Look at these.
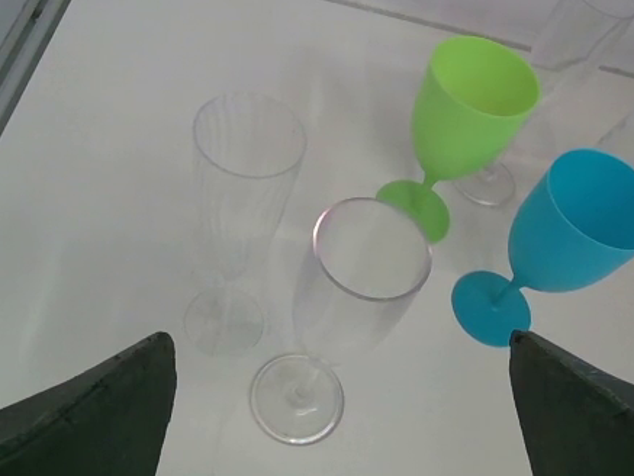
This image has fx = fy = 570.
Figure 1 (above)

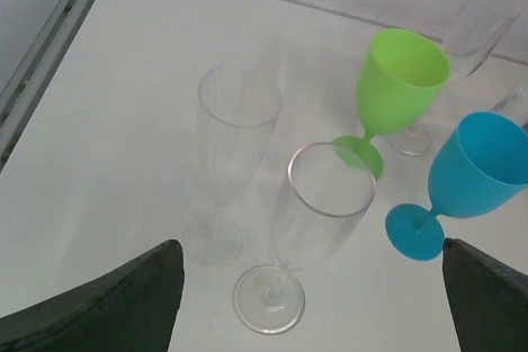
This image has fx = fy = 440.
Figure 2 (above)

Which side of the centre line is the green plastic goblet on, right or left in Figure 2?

Right.

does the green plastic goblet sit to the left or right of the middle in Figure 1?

Right.

